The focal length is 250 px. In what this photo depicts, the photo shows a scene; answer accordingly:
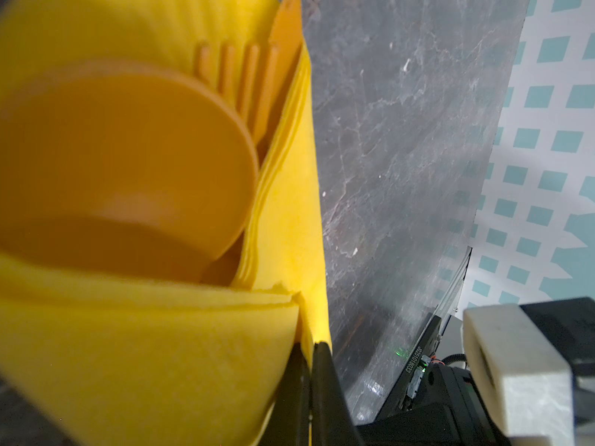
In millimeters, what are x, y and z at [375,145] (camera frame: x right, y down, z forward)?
(40, -37, 123)

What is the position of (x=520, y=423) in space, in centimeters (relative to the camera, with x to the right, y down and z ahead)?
(7.4, 6.2, 8.1)

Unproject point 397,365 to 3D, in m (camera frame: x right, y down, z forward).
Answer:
(0.115, 0.152, 0.283)

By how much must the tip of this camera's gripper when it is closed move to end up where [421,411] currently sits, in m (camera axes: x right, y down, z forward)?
(0.064, 0.048, 0.039)

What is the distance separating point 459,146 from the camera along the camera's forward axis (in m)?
0.241

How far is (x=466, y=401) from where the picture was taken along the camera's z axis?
0.137 meters

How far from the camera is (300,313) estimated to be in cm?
9.3

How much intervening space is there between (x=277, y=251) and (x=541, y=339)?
3.69 inches

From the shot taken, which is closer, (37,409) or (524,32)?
(37,409)

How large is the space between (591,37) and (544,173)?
0.182 metres

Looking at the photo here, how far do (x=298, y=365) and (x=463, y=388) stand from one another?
126 millimetres

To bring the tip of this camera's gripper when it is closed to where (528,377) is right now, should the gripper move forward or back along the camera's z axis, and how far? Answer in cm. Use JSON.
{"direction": "back", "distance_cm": 2.0}

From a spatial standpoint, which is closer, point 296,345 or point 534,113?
point 296,345

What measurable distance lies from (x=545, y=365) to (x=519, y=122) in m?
0.485

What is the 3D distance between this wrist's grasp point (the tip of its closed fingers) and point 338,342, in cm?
6.3

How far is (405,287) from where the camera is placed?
22.9 centimetres

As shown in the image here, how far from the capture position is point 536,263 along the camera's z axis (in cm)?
44.6

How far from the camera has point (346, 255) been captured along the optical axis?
13.0 centimetres

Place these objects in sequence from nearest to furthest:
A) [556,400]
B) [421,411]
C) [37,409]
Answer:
[37,409] → [556,400] → [421,411]

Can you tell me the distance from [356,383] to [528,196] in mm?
458

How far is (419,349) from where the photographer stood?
0.337 meters

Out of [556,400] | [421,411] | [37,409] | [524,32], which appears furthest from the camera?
[524,32]

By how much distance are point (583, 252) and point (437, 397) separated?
1.537 feet

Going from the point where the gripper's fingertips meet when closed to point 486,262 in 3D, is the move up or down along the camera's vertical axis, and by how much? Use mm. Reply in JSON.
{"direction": "down", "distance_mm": 30}

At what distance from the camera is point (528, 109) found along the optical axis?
386 mm

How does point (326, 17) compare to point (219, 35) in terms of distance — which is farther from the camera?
point (326, 17)

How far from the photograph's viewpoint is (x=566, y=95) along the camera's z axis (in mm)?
352
